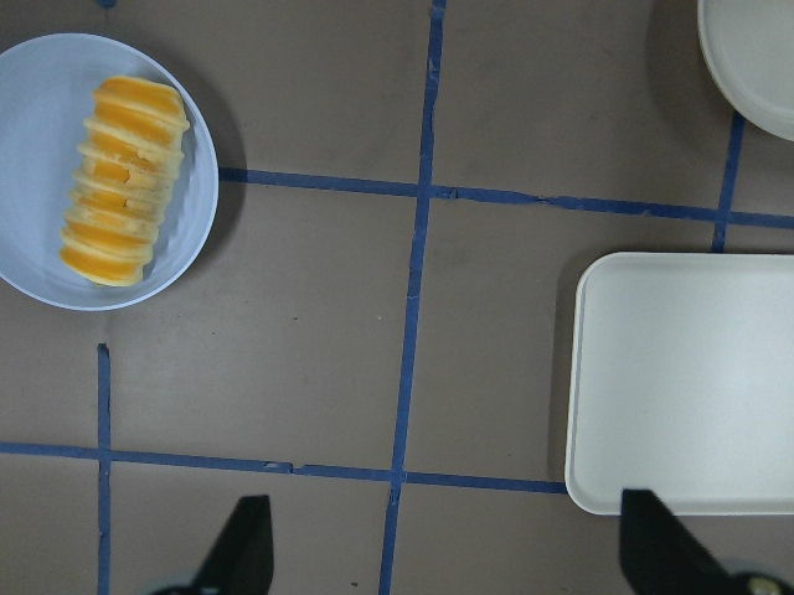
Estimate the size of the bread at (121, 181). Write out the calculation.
Actual span ~ 14.8 cm
Edge pixels: (95, 281), (149, 81)
Apparent span = sqrt((149 - 95)**2 + (281 - 81)**2) = 207 px
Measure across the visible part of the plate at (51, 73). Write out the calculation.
Actual span ~ 19.6 cm
Edge pixels: (109, 40), (109, 309)
Apparent span = 309 - 40 = 269 px
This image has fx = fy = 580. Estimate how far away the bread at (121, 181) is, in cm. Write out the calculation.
Depth = focal length * actual span / apparent span = 580 * 14.8 / 207 = 41.5 cm
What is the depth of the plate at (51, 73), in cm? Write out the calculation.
Depth = focal length * actual span / apparent span = 580 * 19.6 / 269 = 42.3 cm
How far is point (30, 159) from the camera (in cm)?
44.3
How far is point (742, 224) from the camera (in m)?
0.454
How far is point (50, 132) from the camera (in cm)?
44.0
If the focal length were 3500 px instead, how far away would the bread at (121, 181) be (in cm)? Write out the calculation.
Depth = focal length * actual span / apparent span = 3500 * 14.8 / 207 = 250.2 cm
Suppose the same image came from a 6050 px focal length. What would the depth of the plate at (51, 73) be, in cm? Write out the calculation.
Depth = focal length * actual span / apparent span = 6050 * 19.6 / 269 = 440.8 cm
